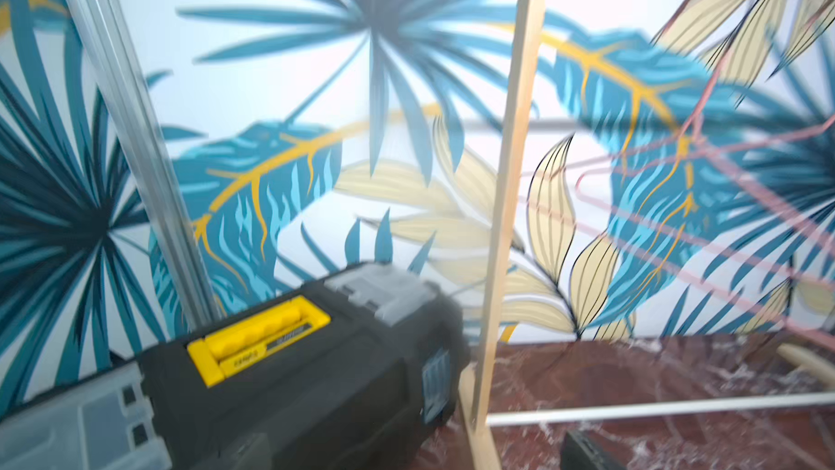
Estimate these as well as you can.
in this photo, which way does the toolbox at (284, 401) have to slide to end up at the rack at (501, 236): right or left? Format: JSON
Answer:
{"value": "right"}
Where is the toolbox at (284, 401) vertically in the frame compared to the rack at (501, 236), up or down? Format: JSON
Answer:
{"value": "down"}
